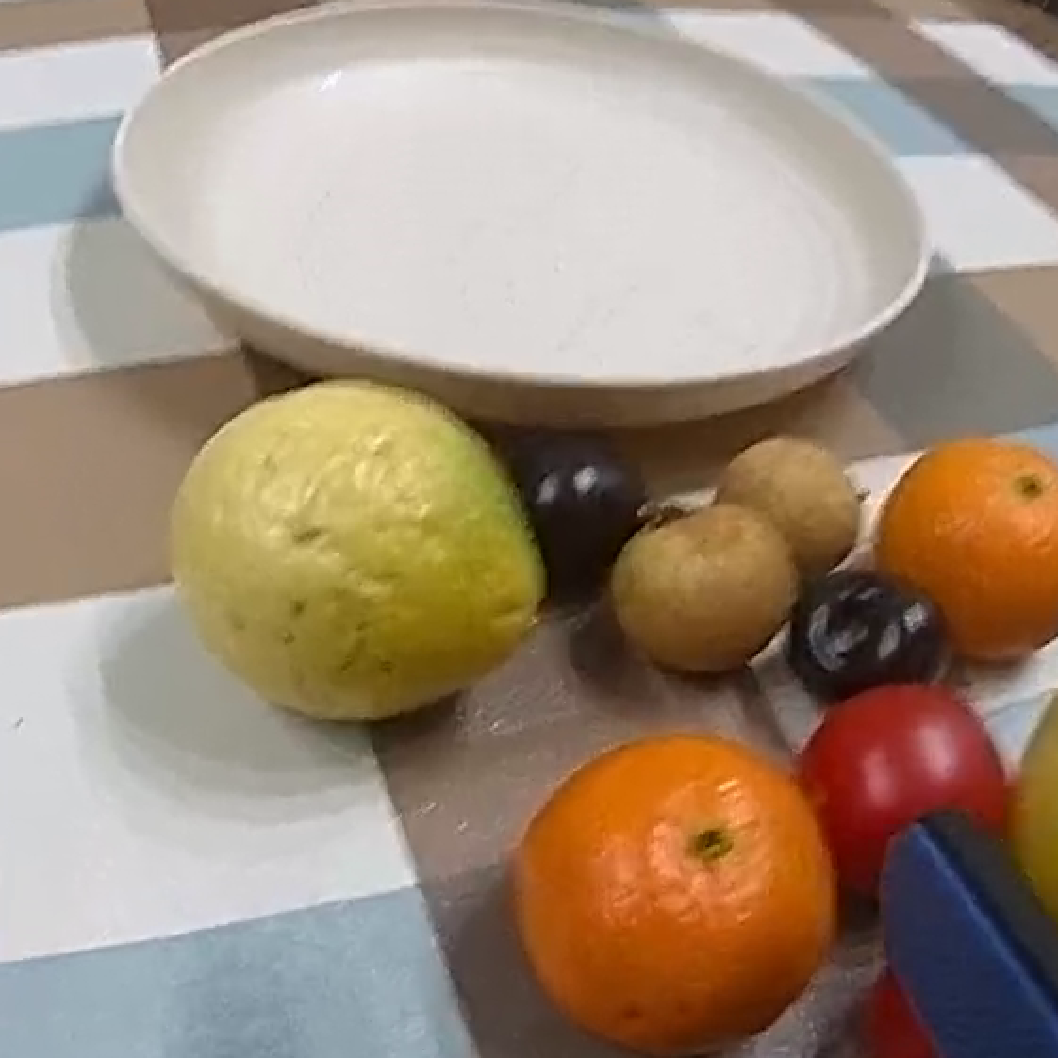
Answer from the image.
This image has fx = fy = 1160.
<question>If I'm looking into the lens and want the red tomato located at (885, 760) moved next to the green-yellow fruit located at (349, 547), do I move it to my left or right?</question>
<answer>right</answer>
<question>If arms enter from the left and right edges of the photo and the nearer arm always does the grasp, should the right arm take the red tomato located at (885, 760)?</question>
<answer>yes</answer>
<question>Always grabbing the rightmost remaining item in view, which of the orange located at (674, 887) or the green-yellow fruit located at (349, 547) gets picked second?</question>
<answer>the green-yellow fruit</answer>
